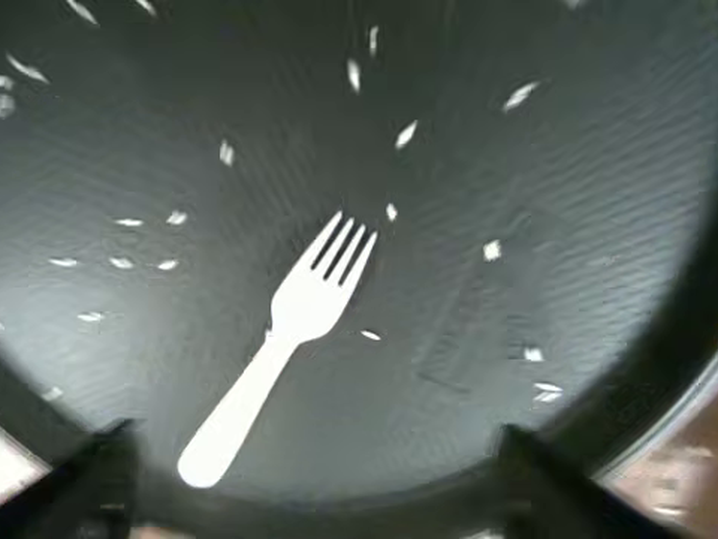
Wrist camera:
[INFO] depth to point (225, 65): 17.5 centimetres
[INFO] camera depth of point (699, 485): 22.9 centimetres
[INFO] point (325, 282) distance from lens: 20.1 centimetres
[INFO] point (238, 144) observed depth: 18.5 centimetres
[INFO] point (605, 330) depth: 20.1 centimetres
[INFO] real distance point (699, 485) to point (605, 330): 9.3 centimetres
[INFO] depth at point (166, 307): 21.5 centimetres
